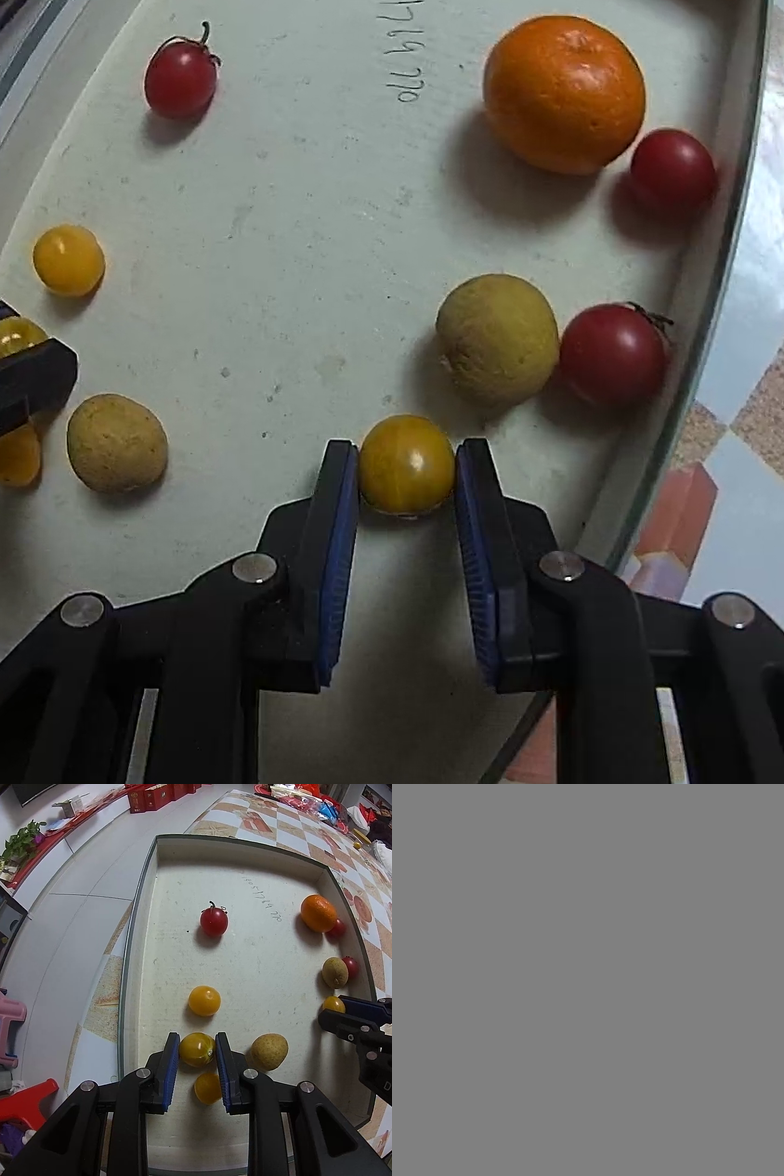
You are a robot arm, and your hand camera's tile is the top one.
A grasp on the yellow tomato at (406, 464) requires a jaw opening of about 2.0 cm.
